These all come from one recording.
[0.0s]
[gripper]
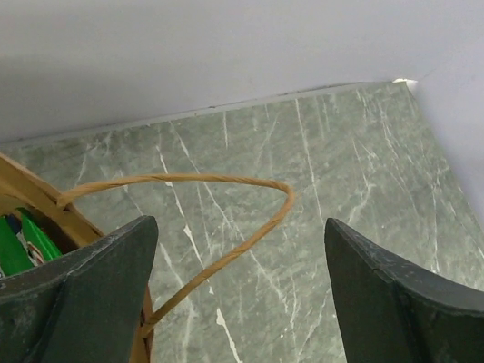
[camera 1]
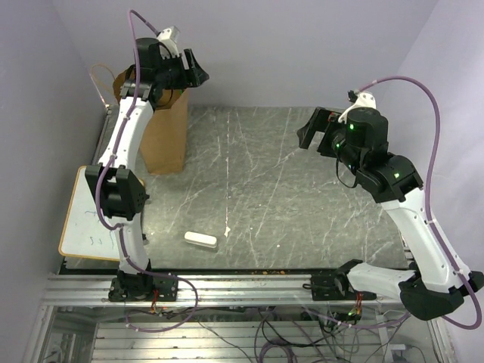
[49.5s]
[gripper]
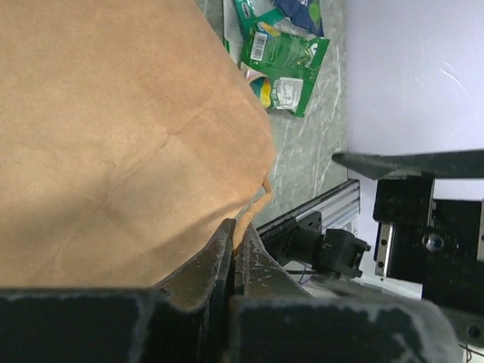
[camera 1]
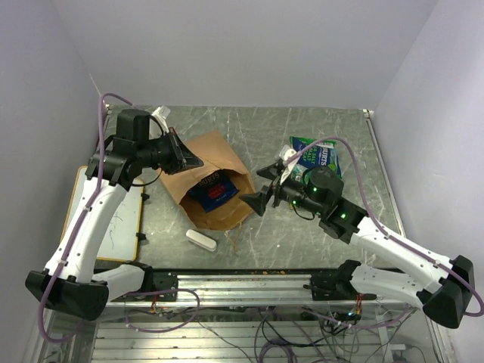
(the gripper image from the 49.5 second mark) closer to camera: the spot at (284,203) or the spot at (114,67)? The spot at (114,67).
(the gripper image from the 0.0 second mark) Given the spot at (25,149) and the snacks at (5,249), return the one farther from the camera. The spot at (25,149).
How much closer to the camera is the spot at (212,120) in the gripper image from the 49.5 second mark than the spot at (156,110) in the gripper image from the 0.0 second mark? 0.309 m.
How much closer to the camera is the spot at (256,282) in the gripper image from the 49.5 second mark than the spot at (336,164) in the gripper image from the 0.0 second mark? 0.544 m.
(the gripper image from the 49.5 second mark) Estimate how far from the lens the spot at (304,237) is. Approx. 0.673 m.
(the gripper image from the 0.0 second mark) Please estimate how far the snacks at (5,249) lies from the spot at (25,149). Approx. 0.176 m.
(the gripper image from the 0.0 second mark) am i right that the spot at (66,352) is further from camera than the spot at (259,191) No.
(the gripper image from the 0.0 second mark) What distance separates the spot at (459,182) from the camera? Approx. 0.754 m.
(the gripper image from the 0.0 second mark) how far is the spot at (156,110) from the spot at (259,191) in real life Approx. 0.191 m.
